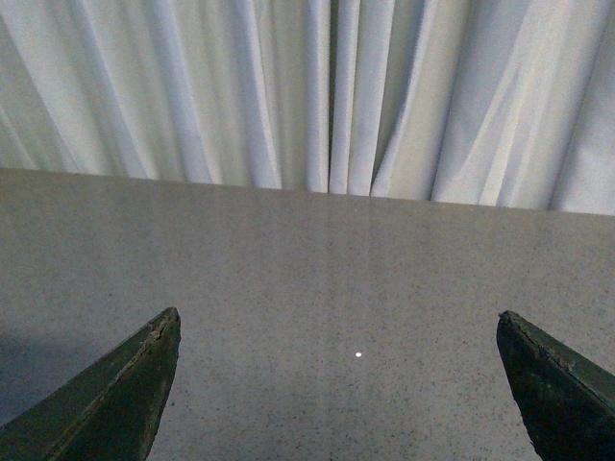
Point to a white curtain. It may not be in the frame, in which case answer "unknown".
column 289, row 86
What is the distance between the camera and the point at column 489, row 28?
0.470 meters
